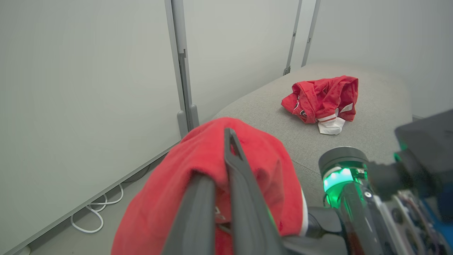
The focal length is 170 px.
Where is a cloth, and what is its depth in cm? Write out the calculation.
Position in the image: (324, 96)
Edge pixels: (319, 79), (319, 130)
Apparent span = 130 - 79 = 51 px
True span ≈ 14.2 cm
Depth = focal length * true span / apparent span = 170 * 14.2 / 51 = 47.3 cm
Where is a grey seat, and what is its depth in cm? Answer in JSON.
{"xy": [383, 106], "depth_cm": 56.8}
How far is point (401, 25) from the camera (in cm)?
90.0
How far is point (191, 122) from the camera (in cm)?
89.1
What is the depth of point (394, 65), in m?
0.990
